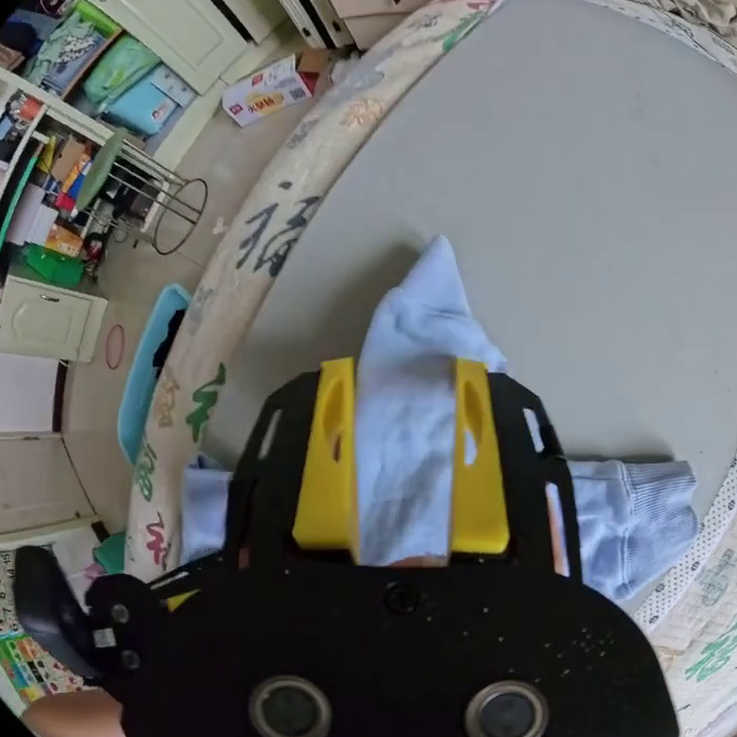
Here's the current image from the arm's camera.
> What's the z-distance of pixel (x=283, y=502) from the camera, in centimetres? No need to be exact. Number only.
7
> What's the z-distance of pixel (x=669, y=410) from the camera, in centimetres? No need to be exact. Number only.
16
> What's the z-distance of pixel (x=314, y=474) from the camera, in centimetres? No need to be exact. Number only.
8
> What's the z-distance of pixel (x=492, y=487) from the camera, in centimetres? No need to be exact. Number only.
7
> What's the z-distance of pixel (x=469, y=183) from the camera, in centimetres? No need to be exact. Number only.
24
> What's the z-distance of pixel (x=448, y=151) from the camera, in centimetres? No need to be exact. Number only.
25
